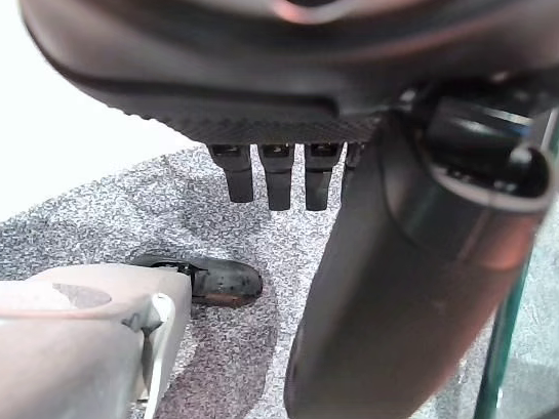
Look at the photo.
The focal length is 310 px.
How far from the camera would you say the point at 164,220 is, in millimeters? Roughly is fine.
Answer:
443
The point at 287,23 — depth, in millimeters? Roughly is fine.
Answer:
50
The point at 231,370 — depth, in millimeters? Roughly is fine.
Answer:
444
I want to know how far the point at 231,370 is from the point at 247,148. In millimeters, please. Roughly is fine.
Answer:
409
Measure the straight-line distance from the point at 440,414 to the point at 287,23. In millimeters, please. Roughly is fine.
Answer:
660
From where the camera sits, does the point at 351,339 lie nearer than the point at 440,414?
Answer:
Yes.
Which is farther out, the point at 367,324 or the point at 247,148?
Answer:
point at 247,148
